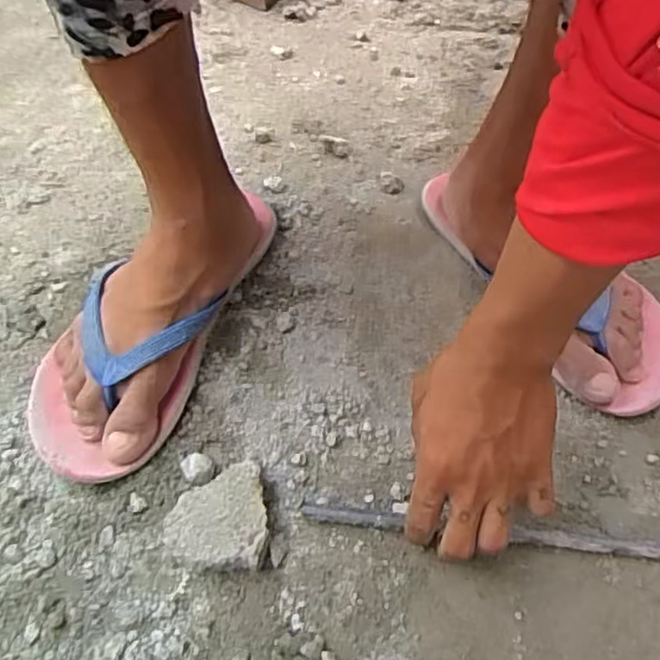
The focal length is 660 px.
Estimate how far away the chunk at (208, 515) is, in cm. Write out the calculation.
Opposite edges: (236, 462), (236, 570)
Physical size: about 6.8 cm
Apparent size = 570 - 462 = 108 px
Depth = focal length * physical size / apparent size = 660 * 6.8 / 108 = 41.6 cm
